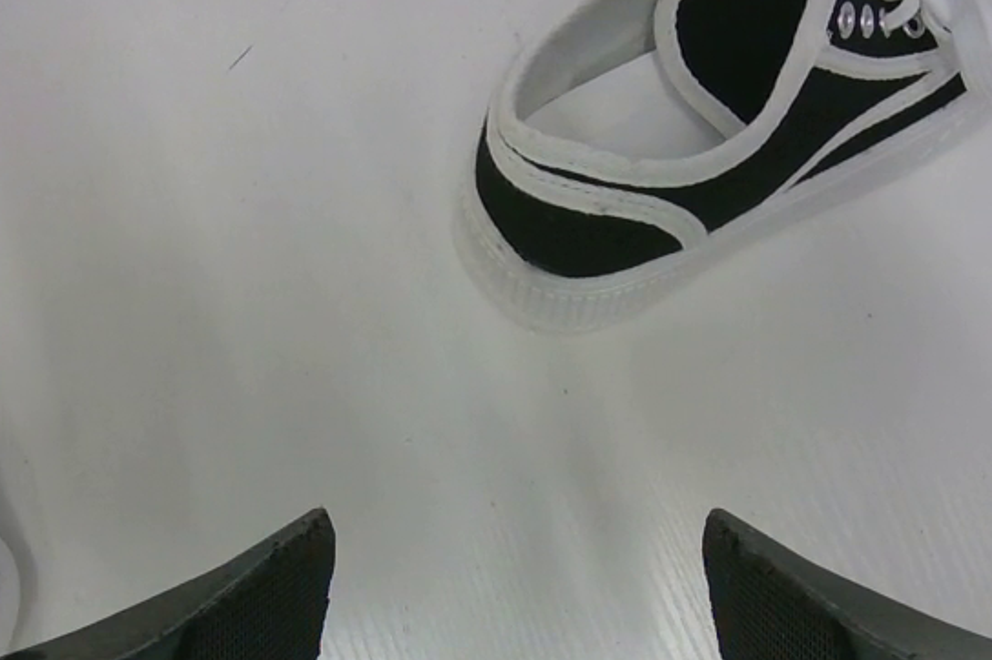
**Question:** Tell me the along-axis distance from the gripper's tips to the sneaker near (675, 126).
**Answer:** Around 0.142 m to go.

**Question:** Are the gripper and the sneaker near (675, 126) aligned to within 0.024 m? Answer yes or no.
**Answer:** no

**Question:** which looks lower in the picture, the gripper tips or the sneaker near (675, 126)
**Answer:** In the picture, the gripper tips appear lower than the sneaker near (675, 126).

